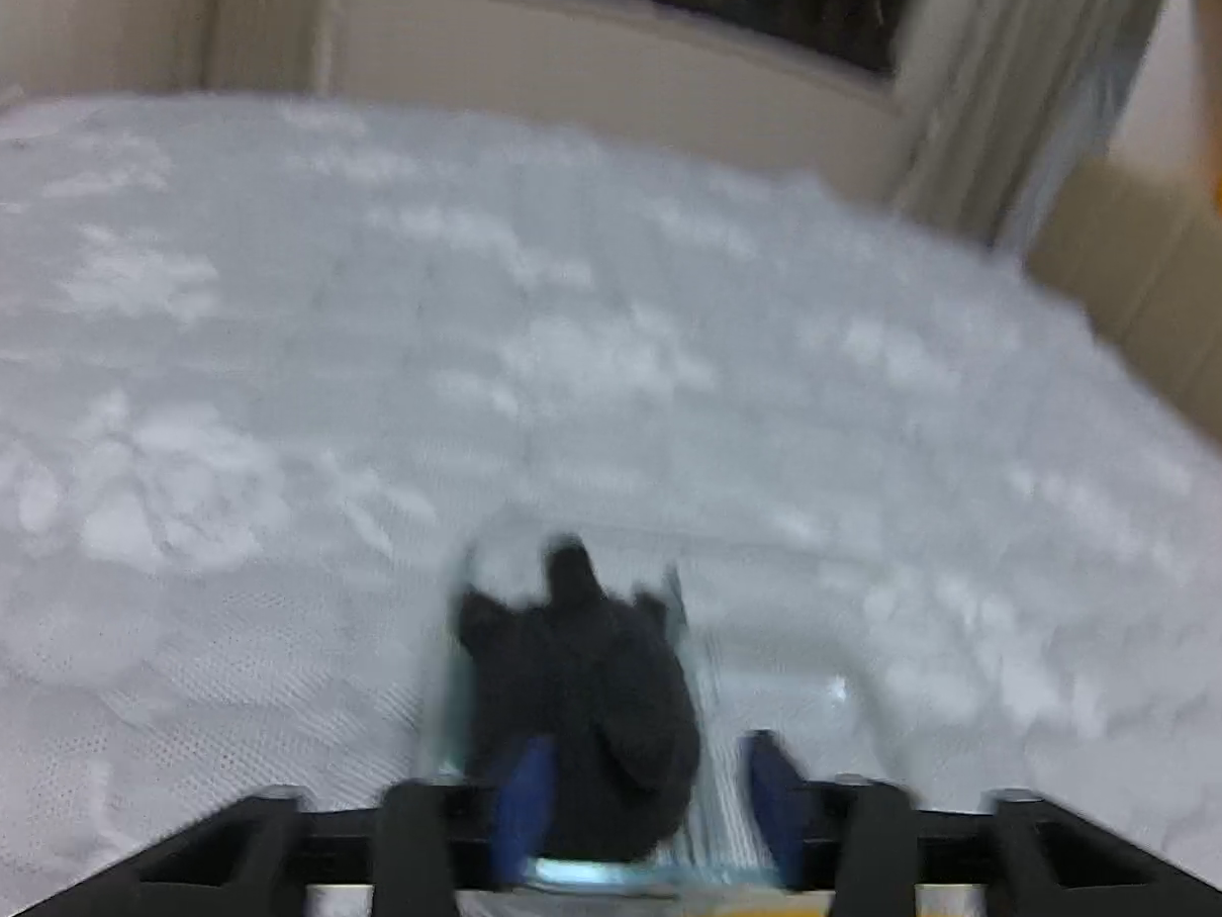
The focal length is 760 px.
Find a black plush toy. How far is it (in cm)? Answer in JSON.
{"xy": [581, 669], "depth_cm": 20.4}
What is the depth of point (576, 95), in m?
1.73
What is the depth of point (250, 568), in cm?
27.1
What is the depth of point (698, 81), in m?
1.74
